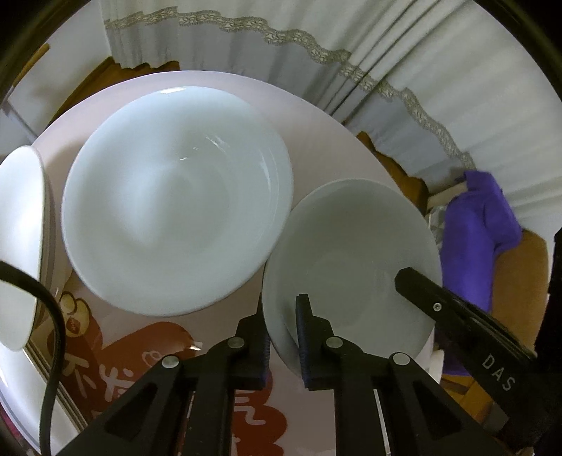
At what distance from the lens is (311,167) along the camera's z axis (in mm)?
163

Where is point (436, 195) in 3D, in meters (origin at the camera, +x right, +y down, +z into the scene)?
(0.879, -0.287, 1.000)

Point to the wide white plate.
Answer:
(175, 196)

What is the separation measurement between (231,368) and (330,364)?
3.3cm

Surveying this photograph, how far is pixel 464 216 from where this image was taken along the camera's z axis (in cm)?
73.1

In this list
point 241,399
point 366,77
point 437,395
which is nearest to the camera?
point 437,395

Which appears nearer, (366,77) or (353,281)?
(353,281)

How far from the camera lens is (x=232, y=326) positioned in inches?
5.23

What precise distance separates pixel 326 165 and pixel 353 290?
9.9cm

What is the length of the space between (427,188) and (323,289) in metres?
1.28

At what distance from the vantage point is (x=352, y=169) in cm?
17.3

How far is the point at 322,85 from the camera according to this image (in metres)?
0.76

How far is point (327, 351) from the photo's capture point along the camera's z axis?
6.9 centimetres

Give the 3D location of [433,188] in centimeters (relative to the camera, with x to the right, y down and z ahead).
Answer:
(88.1, -33.3, 102.2)

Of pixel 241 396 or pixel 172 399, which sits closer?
pixel 172 399

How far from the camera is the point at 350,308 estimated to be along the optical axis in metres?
0.14

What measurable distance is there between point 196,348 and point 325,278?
0.309 ft

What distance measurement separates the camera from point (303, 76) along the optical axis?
74.3cm
